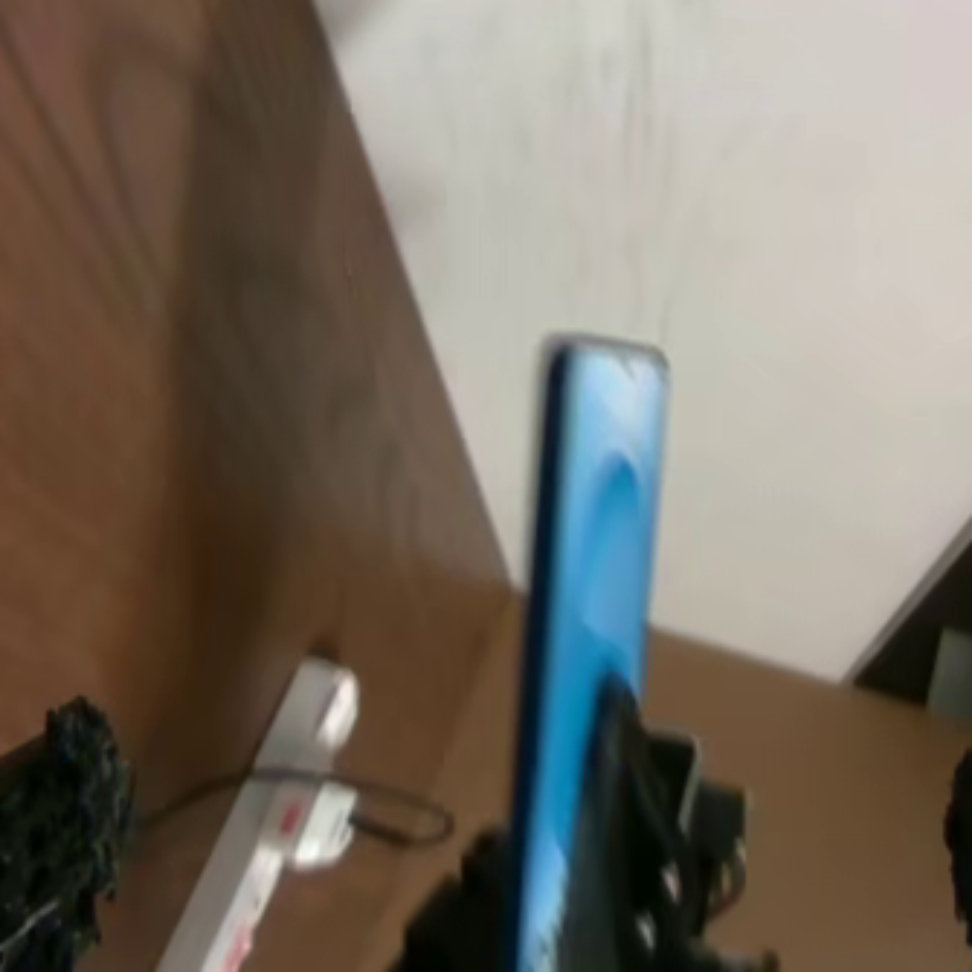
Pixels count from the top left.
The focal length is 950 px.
<question>Left or right: where is the phone seen at 604,375 relative to the jaws?</question>
<answer>Right</answer>
<question>How far ahead of the fingertips is the phone seen at 604,375, measured along the gripper's pointing direction? Spell it out.</question>
<answer>One hundred twenty-seven millimetres</answer>
